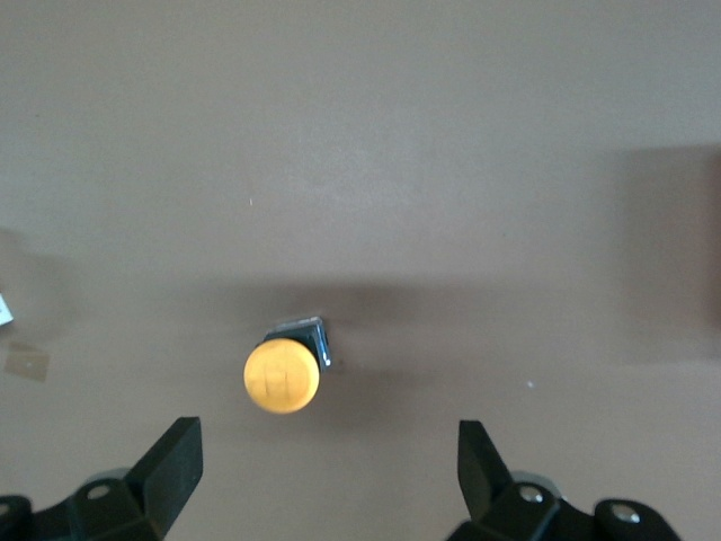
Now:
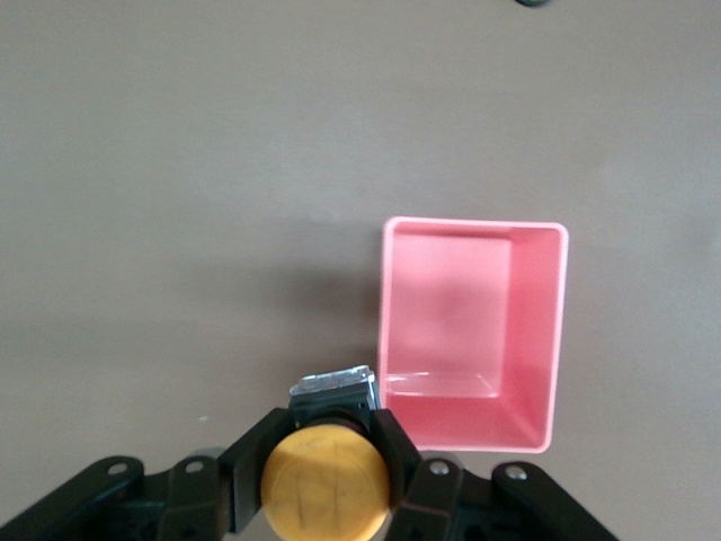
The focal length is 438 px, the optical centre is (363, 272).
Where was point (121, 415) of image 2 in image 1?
[439, 390]
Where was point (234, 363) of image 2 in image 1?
[562, 317]
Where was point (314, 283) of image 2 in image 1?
[646, 217]
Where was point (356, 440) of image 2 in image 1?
moved
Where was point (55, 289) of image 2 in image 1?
[359, 256]
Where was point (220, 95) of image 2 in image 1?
[528, 17]
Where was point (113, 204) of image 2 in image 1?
[417, 153]
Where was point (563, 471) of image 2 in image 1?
out of view
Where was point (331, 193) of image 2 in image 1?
[659, 114]
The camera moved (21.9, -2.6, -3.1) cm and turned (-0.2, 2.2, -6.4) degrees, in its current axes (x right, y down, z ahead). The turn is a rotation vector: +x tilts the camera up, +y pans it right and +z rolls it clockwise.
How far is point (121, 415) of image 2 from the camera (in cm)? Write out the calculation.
Same point in image 1: (439, 390)
Lens distortion: small
With the camera's turn undone = (439, 390) rotated by (0.2, -2.2, 6.4) degrees = (408, 394)
Parallax in x = 408 - 121 = 287 px
Pixels from centre = 408 - 363 = 45 px
Depth = (focal length * move right - pixels from centre * move ahead) / parallax = (438 * 21.9 - 45 * (-3.1)) / 287 = (9592.2 - (-139.5)) / 287 = 9731.7 / 287 = 33.9 cm
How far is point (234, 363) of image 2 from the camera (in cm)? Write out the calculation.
Same point in image 1: (562, 317)
Lens distortion: small
With the camera's turn undone = (562, 317) rotated by (0.2, -2.2, 6.4) degrees = (536, 335)
Parallax in x = 536 - 234 = 302 px
Pixels from centre = 536 - 363 = 173 px
Depth = (focal length * move right - pixels from centre * move ahead) / parallax = (438 * 21.9 - 173 * (-3.1)) / 302 = (9592.2 - (-536.3)) / 302 = 10128.5 / 302 = 33.5 cm
